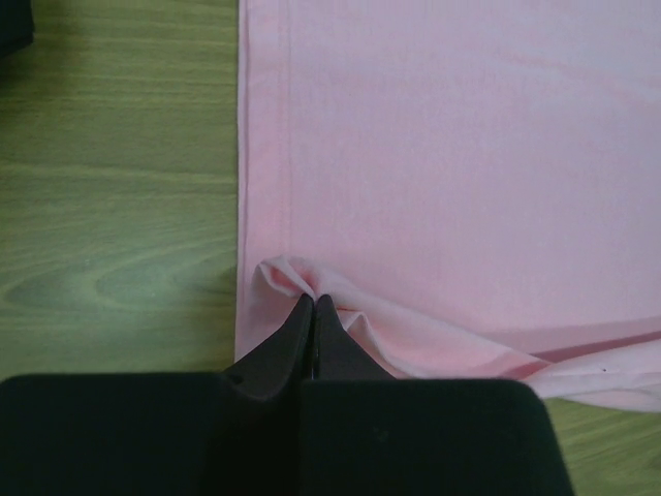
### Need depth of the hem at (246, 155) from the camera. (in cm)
20.9cm.

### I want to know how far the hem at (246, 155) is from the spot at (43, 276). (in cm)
10.9cm.

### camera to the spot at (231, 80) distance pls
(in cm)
21.1cm.

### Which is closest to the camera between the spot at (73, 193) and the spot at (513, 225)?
The spot at (73, 193).

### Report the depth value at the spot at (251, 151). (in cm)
21.0cm.

